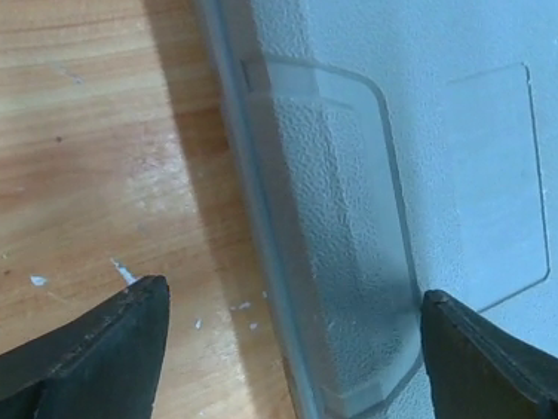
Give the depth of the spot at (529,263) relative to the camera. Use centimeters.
About 16.4 cm.
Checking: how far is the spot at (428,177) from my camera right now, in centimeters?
About 14.4 cm.
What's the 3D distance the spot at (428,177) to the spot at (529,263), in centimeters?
About 4.6 cm.
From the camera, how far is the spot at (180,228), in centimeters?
About 17.1 cm.
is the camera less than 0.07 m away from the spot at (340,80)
No.
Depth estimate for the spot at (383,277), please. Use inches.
About 5.6 in.
